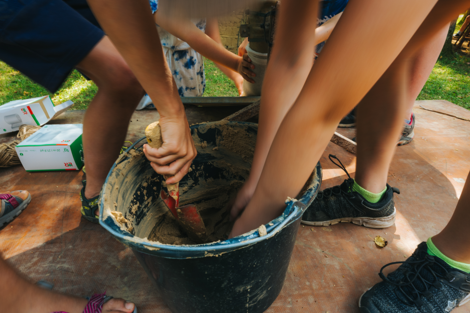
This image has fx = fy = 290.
Of the two, the green sock seen at (368, 193) and the cardboard box seen at (52, 148), the farther is the cardboard box.
Of the two, the black sneaker seen at (349, 207) and point (13, 47), the farther is the black sneaker seen at (349, 207).
Of the two, the metal trowel and point (392, 31), the farther is the metal trowel.
The cardboard box seen at (52, 148) and the green sock seen at (368, 193) are 88.3 centimeters apart.
The estimated depth of point (337, 82) from the camera is 35.9 centimeters.
